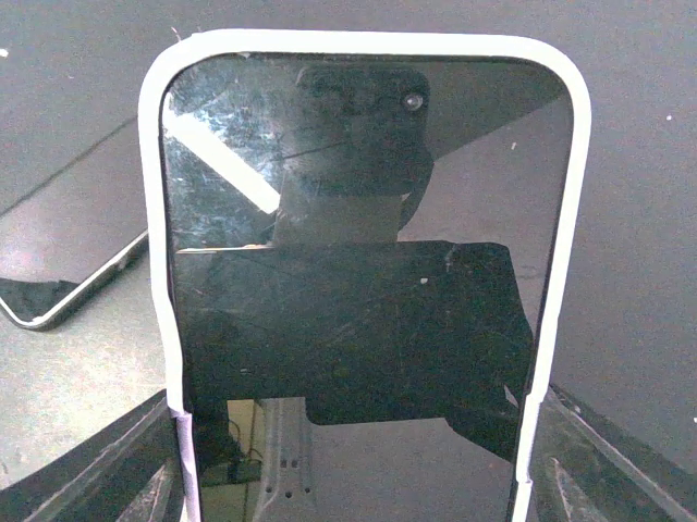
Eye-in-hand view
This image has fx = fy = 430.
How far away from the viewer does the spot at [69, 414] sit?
0.230 m

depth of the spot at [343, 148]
0.074 m

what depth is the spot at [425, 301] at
0.087 m

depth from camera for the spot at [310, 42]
0.066 m

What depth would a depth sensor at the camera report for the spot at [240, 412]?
0.086 m

